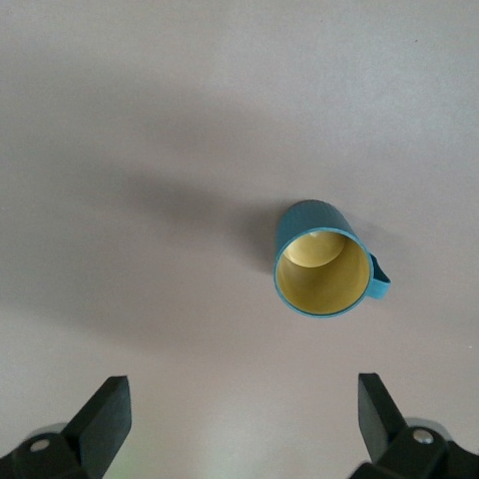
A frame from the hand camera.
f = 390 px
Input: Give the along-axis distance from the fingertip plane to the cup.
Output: 8.9 inches
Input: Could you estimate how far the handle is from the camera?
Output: 13.3 inches
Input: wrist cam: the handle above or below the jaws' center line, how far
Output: up: 0.1 inches
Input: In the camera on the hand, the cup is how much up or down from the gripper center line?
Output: up: 0.1 inches
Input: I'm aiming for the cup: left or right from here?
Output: right
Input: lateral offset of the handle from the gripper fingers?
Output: right: 4.3 inches
